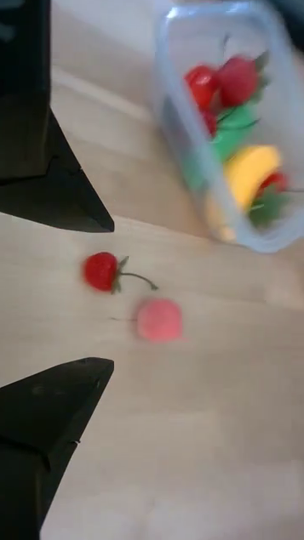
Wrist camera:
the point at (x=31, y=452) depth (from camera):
5.8 centimeters
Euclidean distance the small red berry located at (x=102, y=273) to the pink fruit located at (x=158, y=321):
4.9 centimeters
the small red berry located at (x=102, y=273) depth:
17.7 centimeters
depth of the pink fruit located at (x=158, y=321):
18.6 centimeters
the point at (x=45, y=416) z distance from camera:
7.0 centimeters
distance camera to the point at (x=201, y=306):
22.5 centimeters
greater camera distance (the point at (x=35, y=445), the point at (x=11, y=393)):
the point at (x=11, y=393)
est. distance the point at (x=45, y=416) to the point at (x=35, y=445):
1.0 centimeters
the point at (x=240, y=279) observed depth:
24.6 centimeters
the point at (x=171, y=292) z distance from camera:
21.4 centimeters
